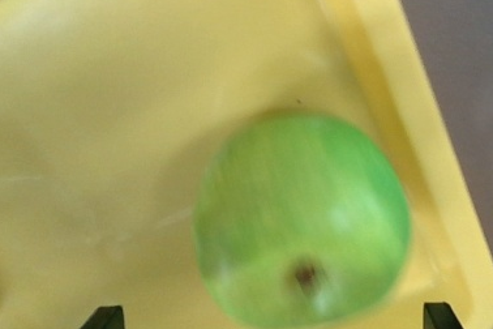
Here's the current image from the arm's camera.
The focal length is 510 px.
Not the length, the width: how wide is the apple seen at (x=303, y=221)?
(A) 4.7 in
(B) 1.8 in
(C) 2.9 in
(C)

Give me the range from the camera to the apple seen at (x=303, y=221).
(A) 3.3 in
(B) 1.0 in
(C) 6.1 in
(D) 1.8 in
(C)

